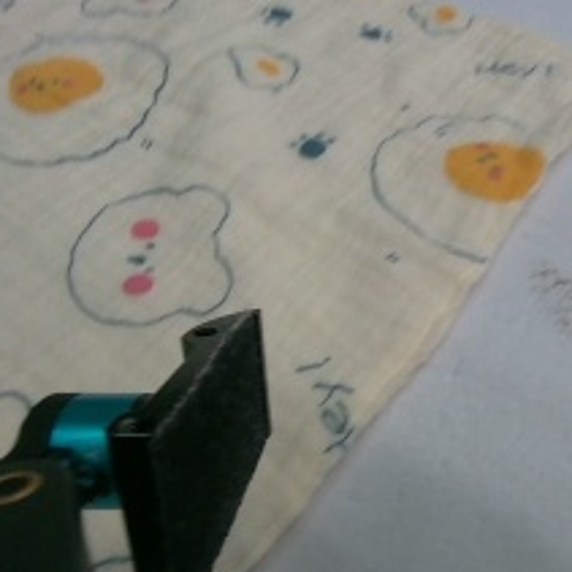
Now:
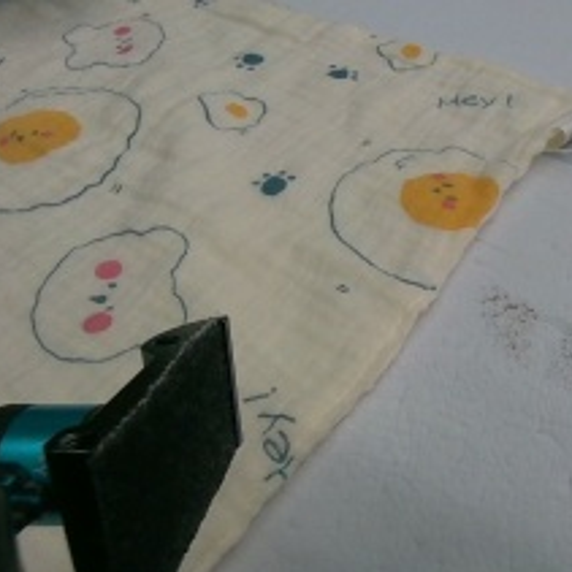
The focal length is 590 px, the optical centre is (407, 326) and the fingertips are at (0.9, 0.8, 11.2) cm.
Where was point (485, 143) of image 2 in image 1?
[527, 113]
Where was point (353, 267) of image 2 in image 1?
[402, 235]
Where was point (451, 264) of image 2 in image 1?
[500, 236]
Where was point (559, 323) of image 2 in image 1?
out of view
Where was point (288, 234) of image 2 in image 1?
[331, 199]
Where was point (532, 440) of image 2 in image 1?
out of view
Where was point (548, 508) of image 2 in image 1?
out of view
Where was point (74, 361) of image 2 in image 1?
[117, 324]
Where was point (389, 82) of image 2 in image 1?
[424, 45]
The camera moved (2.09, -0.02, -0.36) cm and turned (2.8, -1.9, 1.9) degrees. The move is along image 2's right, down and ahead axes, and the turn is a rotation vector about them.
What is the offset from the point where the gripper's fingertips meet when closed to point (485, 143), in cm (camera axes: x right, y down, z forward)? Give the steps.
Match in image 1: (527, 113)
Lens distortion: small
Corrected for the turn = (527, 113) rotated by (-2.8, 1.9, -1.9) degrees = (539, 140)
Parallax in x = 539 − 485 = 54 px
Pixels from centre = 539 − 407 = 132 px
Depth = (focal length × move right − pixels from centre × move ahead) ÷ parallax = (590 × 2.09 − 132 × (-0.36)) ÷ 54 = (1233.1 − (-47.52)) ÷ 54 = 1280.62 ÷ 54 = 23.7 cm
Right of the camera = (x − centre x) × depth ÷ focal length = (485 − 407) × 23.7 ÷ 590 = 3.1 cm
Down from the camera = (y − centre y) × depth ÷ focal length = (143 − 326) × 23.7 ÷ 590 = -7.4 cm
From the fingertips = (right, down, depth) − fingertips = (3.1, -7.4, 23.7) − (0.9, 0.8, 11.2) = (2.2, -8.2, 12.5) cm
Between the fingers? no
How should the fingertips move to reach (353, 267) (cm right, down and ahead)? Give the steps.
Match in image 1: (402, 235)
Lens distortion: small
Corrected for the turn = (402, 235) rotated by (-2.8, 1.9, -1.9) degrees = (419, 264)
Parallax in x = 419 − 353 = 66 px
Pixels from centre = 419 − 407 = 12 px
Depth = (focal length × move right − pixels from centre × move ahead) ÷ parallax = (590 × 2.09 − 12 × (-0.36)) ÷ 66 = (1233.1 − (-4.32)) ÷ 66 = 1237.42 ÷ 66 = 18.7 cm
Right of the camera = (x − centre x) × depth ÷ focal length = (353 − 407) × 18.7 ÷ 590 = -1.7 cm
Down from the camera = (y − centre y) × depth ÷ focal length = (267 − 326) × 18.7 ÷ 590 = -1.9 cm
From the fingertips = (right, down, depth) − fingertips = (-1.7, -1.9, 18.7) − (0.9, 0.8, 11.2) = (-2.6, -2.7, 7.5) cm
Between the fingers? no
